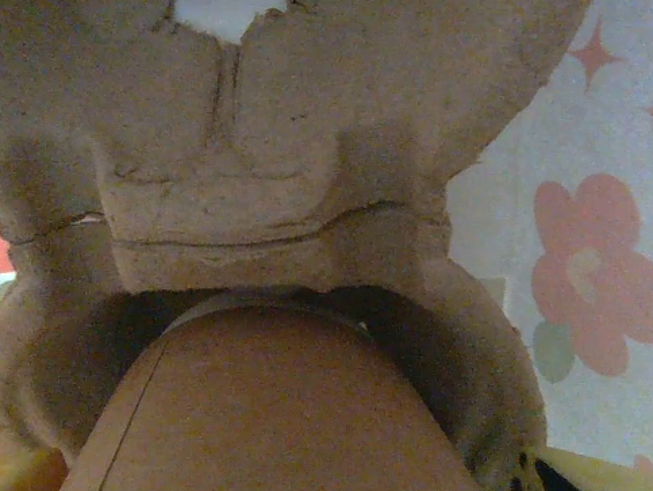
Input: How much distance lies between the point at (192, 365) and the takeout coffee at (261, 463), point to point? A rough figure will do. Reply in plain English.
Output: About 3 centimeters apart.
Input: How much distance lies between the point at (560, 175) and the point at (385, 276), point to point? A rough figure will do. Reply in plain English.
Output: About 7 centimeters apart.
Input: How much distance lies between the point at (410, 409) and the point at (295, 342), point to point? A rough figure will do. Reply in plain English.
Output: About 2 centimeters apart.
